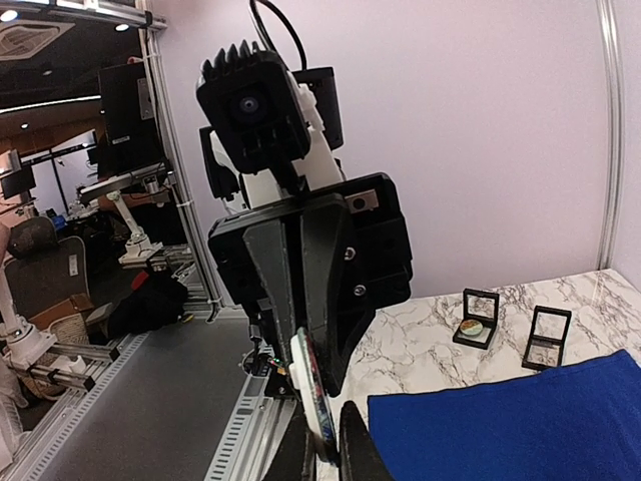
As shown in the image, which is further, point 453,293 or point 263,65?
point 453,293

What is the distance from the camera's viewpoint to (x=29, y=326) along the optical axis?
69.6 centimetres

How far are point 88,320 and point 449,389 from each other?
126.6cm

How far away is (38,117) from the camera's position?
307.4cm

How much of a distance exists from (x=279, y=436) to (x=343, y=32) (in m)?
0.728

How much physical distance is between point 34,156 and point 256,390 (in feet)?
14.211

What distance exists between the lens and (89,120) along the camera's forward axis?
3.578 meters

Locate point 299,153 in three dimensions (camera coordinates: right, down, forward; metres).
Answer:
(-0.009, -0.035, 0.138)

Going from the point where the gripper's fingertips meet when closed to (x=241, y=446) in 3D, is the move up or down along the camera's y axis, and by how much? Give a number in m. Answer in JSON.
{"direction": "down", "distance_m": 0.269}

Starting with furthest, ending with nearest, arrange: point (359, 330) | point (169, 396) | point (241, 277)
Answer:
point (169, 396), point (241, 277), point (359, 330)

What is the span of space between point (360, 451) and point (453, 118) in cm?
67.9

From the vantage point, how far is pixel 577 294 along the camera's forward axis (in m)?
0.598

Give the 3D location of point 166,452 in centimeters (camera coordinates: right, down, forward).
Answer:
(-25.4, 35.0, 44.6)

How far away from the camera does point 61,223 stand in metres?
2.937

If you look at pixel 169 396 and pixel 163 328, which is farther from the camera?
pixel 163 328

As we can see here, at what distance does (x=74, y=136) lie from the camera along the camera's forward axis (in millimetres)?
3454

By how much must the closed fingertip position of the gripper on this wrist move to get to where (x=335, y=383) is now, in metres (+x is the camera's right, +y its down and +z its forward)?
(0.003, -0.006, 0.011)

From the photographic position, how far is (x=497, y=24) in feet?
1.742

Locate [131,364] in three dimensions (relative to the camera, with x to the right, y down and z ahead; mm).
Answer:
(-442, 291, 675)

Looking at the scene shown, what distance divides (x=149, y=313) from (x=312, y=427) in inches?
32.62

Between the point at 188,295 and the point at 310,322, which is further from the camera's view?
the point at 188,295

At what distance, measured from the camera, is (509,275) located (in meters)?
0.735

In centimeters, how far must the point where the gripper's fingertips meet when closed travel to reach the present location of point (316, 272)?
5.4

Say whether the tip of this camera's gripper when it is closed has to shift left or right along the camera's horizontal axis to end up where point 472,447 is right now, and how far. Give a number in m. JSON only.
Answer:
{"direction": "right", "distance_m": 0.200}

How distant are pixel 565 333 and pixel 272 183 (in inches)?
22.35

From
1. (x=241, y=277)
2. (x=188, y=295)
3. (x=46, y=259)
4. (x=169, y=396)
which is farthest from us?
(x=46, y=259)

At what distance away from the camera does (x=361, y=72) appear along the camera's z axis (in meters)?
0.615
